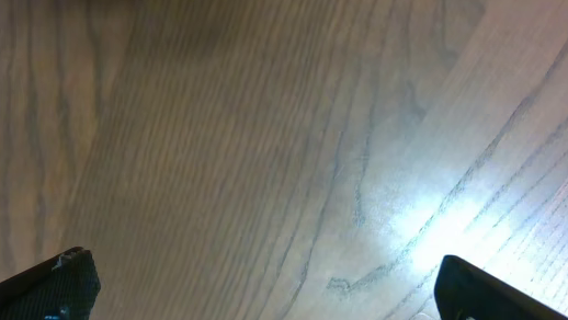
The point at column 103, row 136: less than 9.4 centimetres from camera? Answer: No
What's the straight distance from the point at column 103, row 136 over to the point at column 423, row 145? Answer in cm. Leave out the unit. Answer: 19.9
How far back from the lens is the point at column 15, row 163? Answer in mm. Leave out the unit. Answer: 223
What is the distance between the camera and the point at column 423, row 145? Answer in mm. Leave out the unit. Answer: 222
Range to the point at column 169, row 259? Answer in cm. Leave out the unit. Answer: 24.3
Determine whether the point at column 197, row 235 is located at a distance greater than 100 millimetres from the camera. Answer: Yes
